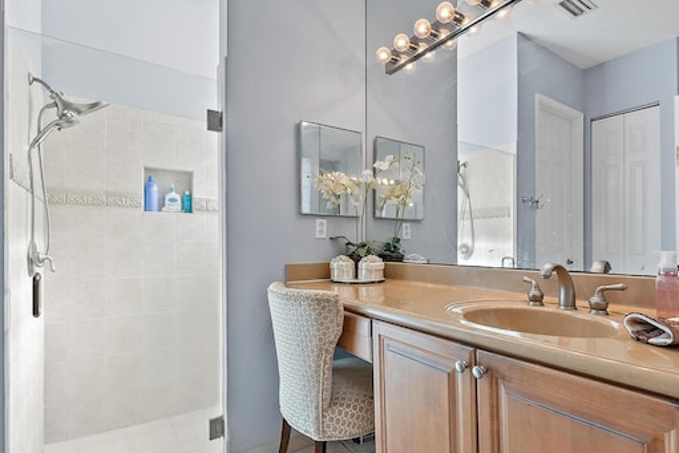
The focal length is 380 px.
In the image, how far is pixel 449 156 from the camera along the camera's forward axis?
1.91 m

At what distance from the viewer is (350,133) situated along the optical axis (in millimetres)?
2154

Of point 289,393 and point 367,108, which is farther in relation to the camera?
point 367,108

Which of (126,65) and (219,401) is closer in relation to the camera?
(219,401)

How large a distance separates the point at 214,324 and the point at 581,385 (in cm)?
179

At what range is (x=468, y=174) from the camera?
1792 mm

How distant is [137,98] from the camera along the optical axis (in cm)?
225

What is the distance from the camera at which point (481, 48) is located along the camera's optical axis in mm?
1763

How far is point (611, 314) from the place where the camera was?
3.40 ft

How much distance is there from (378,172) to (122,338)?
1820 millimetres

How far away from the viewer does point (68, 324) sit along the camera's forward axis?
7.31 feet

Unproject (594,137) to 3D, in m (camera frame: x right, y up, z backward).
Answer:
(0.89, 0.31, -1.26)

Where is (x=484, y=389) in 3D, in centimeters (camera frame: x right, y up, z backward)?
(35, -39, -85)

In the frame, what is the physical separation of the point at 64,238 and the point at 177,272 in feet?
1.96

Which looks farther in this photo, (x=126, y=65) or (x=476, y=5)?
(x=126, y=65)

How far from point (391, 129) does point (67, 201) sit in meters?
1.84

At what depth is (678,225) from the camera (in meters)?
1.03

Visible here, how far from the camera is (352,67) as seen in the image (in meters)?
2.19

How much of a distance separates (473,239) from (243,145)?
1160 millimetres

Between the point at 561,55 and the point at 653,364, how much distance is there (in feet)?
4.00

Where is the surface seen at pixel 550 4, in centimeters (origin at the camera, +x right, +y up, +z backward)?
(81, 85, -143)

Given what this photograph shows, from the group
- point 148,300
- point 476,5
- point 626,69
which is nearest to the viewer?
point 626,69

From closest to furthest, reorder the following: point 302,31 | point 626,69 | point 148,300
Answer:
point 626,69
point 302,31
point 148,300
